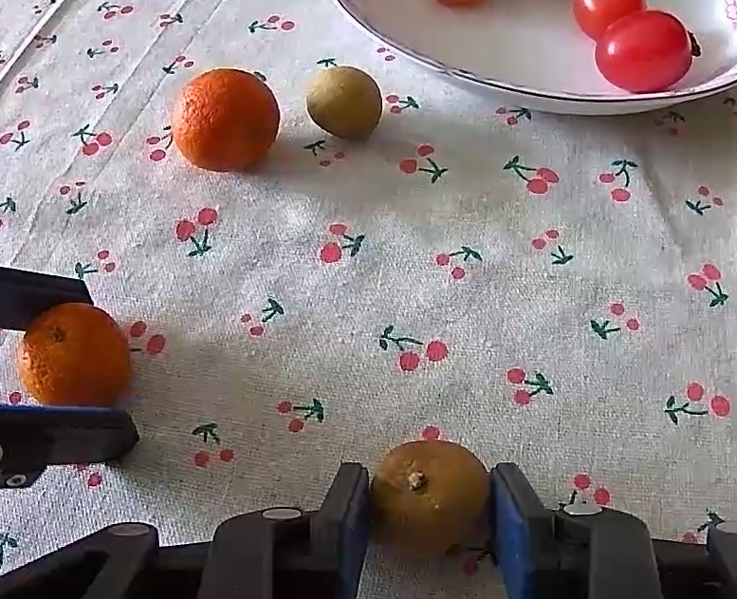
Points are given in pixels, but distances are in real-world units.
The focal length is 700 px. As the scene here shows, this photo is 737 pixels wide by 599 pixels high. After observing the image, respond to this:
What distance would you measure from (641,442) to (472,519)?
0.062 meters

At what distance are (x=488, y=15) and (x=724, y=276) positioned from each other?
5.41 inches

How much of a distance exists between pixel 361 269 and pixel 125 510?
3.69 inches

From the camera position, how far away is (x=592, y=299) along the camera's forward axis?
0.630 feet

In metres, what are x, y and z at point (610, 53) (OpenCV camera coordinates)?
(0.080, -0.084, 0.218)

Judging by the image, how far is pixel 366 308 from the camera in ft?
0.643

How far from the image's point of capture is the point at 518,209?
21.2 cm

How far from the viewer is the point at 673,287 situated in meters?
0.191

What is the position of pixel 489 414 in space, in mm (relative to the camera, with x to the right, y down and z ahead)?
(31, 29, 175)

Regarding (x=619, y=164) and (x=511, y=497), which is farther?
(x=619, y=164)

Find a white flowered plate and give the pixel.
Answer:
[525,71]

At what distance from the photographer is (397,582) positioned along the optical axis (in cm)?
15.1

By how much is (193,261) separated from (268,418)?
0.057 m

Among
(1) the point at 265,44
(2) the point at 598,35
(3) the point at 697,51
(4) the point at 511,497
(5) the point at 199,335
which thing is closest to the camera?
(4) the point at 511,497

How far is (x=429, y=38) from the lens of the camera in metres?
0.250

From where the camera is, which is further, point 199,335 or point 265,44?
point 265,44

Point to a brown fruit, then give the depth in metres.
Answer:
(431,496), 0.128 metres

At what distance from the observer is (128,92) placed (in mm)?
251

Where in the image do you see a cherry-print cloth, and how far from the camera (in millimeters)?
(620, 261), 199 millimeters

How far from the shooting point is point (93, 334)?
16.8 cm

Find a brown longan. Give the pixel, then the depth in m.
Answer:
(342,102), 0.220 m

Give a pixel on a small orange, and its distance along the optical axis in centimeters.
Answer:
[72, 353], 16.4 centimeters
